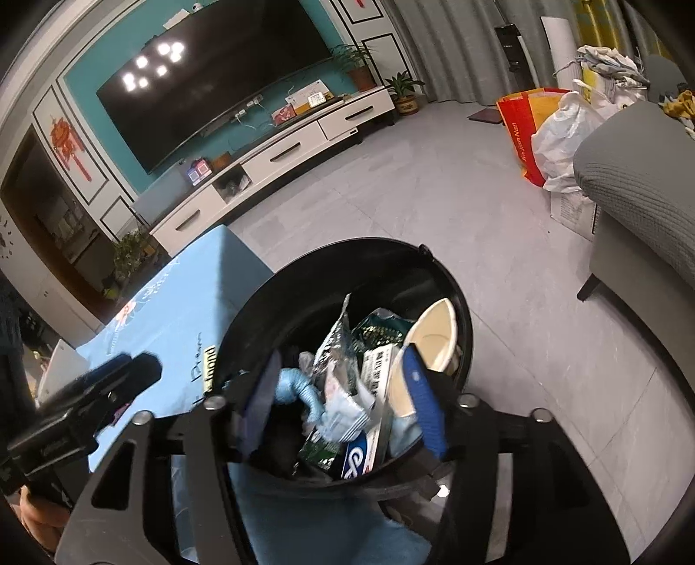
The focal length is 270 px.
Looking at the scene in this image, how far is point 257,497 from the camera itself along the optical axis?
15.0 cm

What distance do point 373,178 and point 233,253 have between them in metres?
1.04

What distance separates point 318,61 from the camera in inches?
59.70

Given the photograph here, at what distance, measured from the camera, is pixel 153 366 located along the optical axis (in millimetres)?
121

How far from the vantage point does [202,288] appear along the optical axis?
36.0 cm

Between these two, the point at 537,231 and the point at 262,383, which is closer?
the point at 262,383

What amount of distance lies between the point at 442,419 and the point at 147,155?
2.27 metres

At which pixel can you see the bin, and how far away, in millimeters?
[361,241], 250 millimeters

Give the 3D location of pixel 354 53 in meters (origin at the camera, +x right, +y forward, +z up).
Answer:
(0.081, 1.537, 1.809)

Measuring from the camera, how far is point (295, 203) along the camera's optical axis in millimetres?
1522

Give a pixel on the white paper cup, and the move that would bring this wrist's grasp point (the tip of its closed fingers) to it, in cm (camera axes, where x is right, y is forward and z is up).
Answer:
[435,343], offset (6.4, 5.2, -0.8)

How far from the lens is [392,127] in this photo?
5.908 ft

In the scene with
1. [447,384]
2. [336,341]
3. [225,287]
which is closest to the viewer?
[447,384]

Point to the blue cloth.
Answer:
(300,391)

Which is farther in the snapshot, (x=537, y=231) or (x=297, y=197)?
(x=297, y=197)

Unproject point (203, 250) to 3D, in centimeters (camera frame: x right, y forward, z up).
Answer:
(-26.7, 45.8, 6.0)

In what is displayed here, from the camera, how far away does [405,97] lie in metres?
1.81

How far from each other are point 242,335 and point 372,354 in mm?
133

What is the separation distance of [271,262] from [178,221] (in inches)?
39.35

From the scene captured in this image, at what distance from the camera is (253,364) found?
0.26 metres
